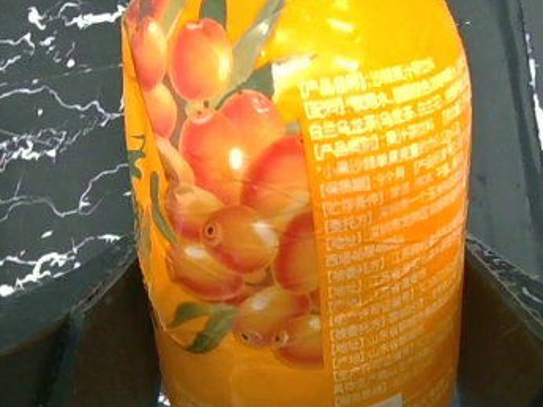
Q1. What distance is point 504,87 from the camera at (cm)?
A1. Its depth is about 42 cm.

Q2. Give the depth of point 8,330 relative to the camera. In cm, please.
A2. Point 8,330 sits about 9 cm away.

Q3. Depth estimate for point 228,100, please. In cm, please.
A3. It's 8 cm away.

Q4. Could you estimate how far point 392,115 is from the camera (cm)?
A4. Roughly 9 cm from the viewpoint.

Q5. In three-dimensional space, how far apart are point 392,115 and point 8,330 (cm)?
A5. About 6 cm apart.

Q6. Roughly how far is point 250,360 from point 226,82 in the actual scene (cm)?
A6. roughly 5 cm

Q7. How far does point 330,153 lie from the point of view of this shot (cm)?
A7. Its depth is about 8 cm.

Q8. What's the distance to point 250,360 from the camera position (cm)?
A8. Point 250,360 sits about 10 cm away.

